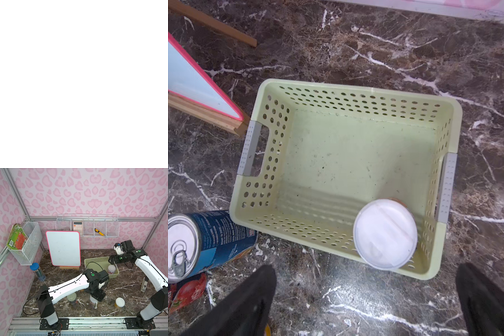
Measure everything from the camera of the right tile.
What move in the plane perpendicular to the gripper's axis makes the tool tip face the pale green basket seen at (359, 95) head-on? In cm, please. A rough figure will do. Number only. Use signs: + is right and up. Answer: -1, 5
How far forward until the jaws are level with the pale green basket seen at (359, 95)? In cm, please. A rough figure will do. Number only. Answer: 23
